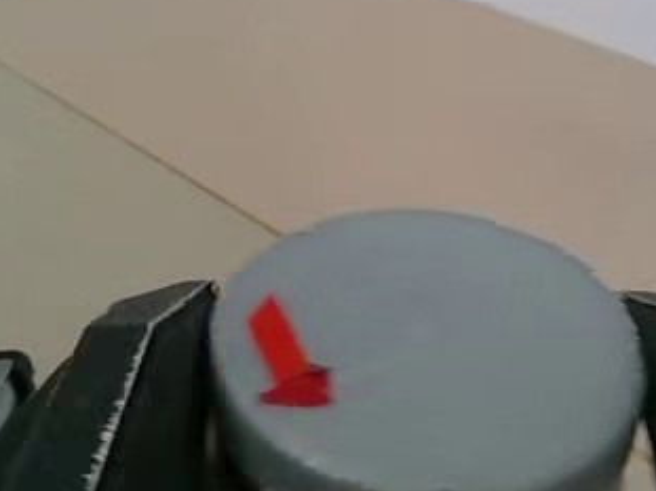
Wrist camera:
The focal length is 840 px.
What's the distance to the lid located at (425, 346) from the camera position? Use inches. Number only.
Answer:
3.3
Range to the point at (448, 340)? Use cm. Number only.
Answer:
8.6
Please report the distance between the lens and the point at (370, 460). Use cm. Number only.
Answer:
7.3
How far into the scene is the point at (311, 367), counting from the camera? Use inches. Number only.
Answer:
3.2
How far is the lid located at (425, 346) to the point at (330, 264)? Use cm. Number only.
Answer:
1.5
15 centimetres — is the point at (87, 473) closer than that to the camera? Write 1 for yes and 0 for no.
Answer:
1
